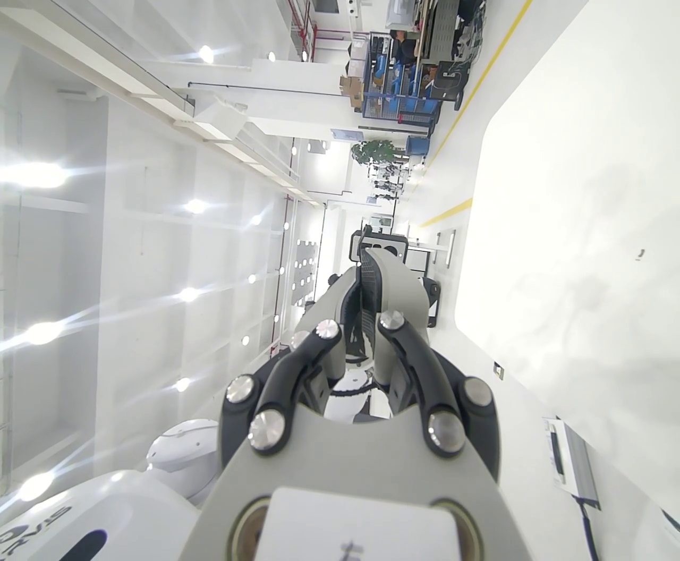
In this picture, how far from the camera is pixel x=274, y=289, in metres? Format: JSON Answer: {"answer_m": 7.681}
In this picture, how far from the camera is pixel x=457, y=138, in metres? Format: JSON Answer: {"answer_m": 3.288}
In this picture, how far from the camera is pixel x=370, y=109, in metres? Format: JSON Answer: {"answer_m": 4.567}
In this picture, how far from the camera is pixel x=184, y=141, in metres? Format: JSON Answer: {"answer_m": 4.666}
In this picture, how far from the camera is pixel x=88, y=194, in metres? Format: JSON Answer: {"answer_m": 3.427}
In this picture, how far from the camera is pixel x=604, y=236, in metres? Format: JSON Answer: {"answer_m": 0.275}
